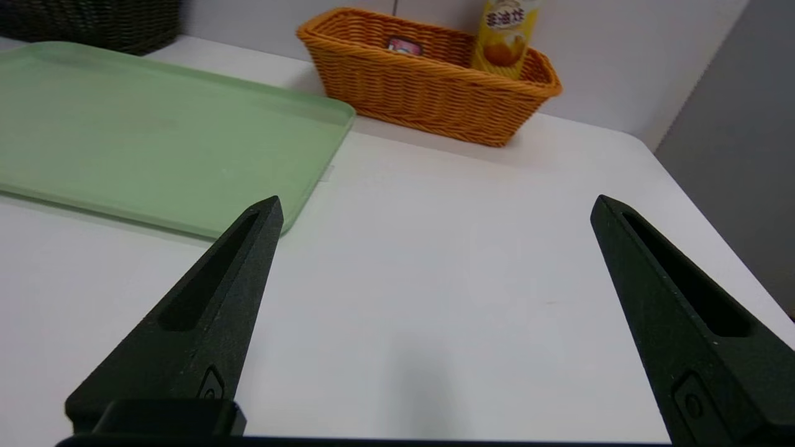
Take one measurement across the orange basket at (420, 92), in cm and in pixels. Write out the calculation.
Actual span ≈ 25.2 cm
Edge pixels: (308, 49), (540, 104)
Span in the image = √((540 − 308)² + (104 − 49)²) = 238 px
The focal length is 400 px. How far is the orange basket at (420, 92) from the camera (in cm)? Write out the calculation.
Depth = focal length × actual span ÷ span in the image = 400 × 25.2 ÷ 238 = 42.4 cm
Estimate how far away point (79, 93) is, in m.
0.409
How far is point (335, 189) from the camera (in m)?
0.356
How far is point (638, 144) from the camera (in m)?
0.584
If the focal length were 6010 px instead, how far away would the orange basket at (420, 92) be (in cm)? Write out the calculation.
Depth = focal length × actual span ÷ span in the image = 6010 × 25.2 ÷ 238 = 636.4 cm
